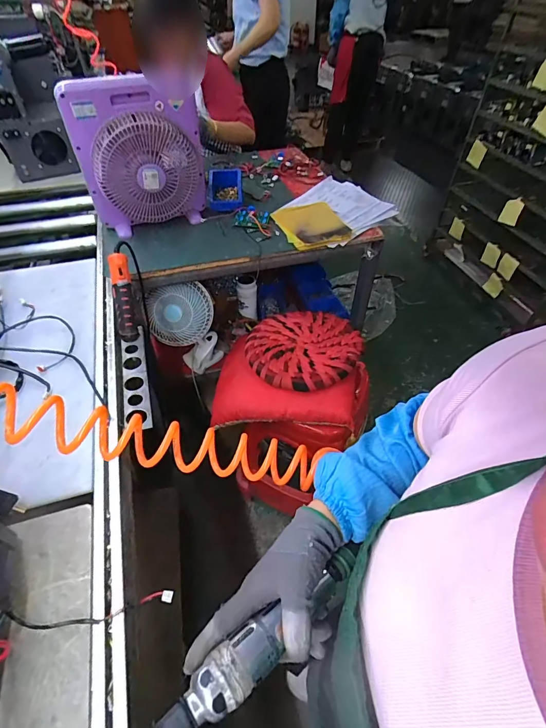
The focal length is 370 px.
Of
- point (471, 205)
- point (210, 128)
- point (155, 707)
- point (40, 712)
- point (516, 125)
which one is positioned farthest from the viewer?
point (471, 205)

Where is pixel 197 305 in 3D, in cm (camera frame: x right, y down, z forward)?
(-22.3, -17.4, 110.0)

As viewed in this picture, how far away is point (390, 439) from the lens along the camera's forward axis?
1.327ft

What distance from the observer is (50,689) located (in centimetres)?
44.0

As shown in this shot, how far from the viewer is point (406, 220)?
2.565m

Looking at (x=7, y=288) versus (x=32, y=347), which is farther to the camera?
(x=7, y=288)

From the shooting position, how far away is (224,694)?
0.291 m

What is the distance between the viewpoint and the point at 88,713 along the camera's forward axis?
0.428m

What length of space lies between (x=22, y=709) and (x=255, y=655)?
333 mm

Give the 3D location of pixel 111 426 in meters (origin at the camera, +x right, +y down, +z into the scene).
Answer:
(-0.296, 0.116, 0.682)

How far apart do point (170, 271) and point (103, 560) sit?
0.665 meters

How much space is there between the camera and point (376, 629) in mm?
247

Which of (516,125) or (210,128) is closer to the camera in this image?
(210,128)

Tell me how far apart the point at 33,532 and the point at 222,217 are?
0.873 metres

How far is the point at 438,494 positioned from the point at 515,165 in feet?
6.543

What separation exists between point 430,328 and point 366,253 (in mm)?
936

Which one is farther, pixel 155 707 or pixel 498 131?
pixel 498 131

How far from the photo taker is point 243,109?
54.91 inches

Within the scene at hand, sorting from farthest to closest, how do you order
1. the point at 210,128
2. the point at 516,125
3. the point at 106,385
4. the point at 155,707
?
the point at 516,125, the point at 210,128, the point at 155,707, the point at 106,385

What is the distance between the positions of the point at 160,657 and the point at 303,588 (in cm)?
86.3

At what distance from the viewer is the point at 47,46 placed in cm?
114.2

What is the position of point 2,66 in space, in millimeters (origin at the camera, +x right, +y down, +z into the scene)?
(-781, -861, 1075)

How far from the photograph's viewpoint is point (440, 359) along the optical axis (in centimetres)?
175.3
